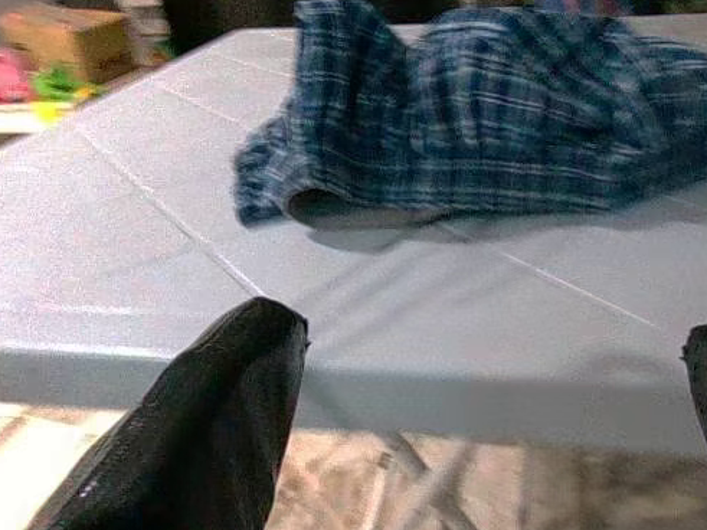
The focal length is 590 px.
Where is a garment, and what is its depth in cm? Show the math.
Pixel: (500, 113)
Edges: (494, 8), (497, 215)
Span in pixels = sqrt((497 - 494)**2 + (215 - 8)**2) = 207 px
Real span ~ 10.6 cm
Depth = focal length * real span / span in pixels = 590 * 10.6 / 207 = 30.2 cm
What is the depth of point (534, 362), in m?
0.217
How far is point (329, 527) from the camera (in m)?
0.973
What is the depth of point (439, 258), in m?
0.282
